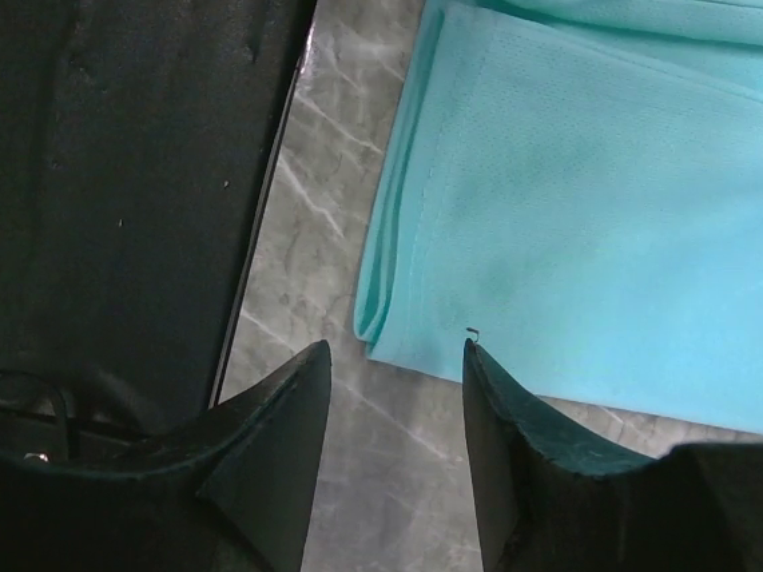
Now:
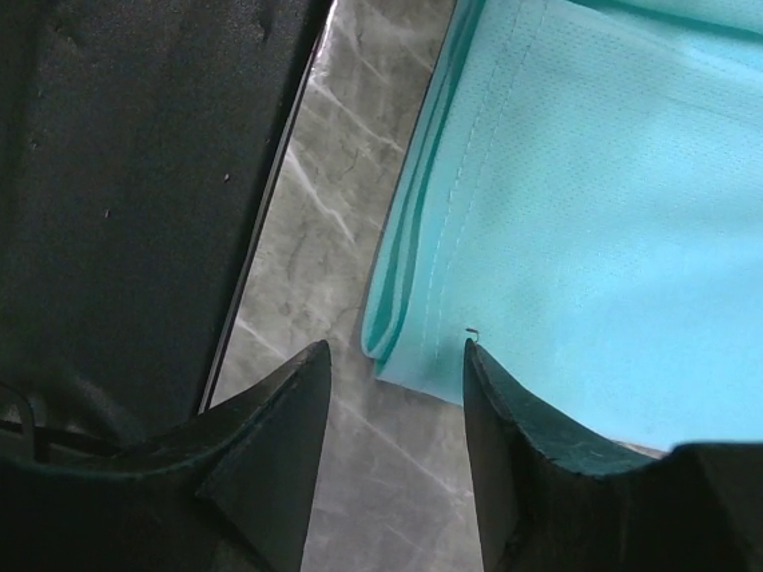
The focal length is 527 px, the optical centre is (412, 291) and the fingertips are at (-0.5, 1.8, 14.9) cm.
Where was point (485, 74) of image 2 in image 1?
[448, 84]
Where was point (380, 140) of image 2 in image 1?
[360, 144]
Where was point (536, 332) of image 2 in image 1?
[507, 309]
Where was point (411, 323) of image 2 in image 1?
[396, 307]
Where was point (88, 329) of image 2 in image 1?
[109, 327]
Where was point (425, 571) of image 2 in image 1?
[424, 532]
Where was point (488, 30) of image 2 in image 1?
[447, 46]
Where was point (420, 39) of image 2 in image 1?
[391, 53]
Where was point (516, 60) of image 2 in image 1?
[474, 71]
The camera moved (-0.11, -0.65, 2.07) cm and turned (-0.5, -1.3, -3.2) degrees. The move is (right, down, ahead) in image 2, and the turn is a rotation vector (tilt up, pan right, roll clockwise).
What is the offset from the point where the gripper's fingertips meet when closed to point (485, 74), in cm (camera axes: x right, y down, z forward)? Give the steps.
Match in image 1: (448, 84)
Lens distortion: small, but the parallax is too slight for a reliable depth
Depth by eye ≈ 15.2 cm
Right of the camera = (x − centre x) × depth ÷ focal length = (485 − 412) × 15.2 ÷ 527 = 2.1 cm
Down from the camera = (y − centre y) × depth ÷ focal length = (74 − 291) × 15.2 ÷ 527 = -6.3 cm
Offset = (right, down, depth) − fingertips = (2.1, -6.3, 15.2) − (-0.5, 1.8, 14.9) = (2.6, -8.1, 0.3) cm
If I closed now, would that point be between the fingertips? no
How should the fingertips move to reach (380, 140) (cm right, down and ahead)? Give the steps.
Match in image 1: (360, 144)
Lens distortion: small
Corrected for the turn = (360, 144) rotated by (0.5, 1.3, 3.2) degrees = (380, 137)
Shift in y = 137 − 140 = -3 px, too small to triangulate
Depth by eye ≈ 15.4 cm
Right of the camera = (x − centre x) × depth ÷ focal length = (380 − 412) × 15.4 ÷ 527 = -0.9 cm
Down from the camera = (y − centre y) × depth ÷ focal length = (140 − 291) × 15.4 ÷ 527 = -4.4 cm
Offset = (right, down, depth) − fingertips = (-0.9, -4.4, 15.4) − (-0.5, 1.8, 14.9) = (-0.4, -6.2, 0.5) cm
If I closed now, would that point be between the fingertips? no
